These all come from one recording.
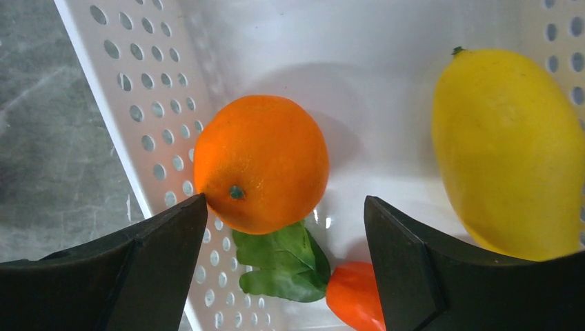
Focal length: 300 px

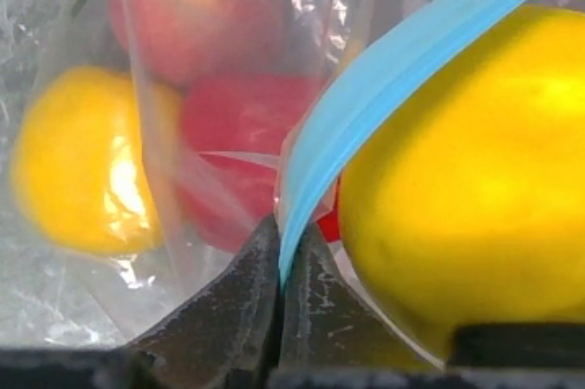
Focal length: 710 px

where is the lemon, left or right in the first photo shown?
right
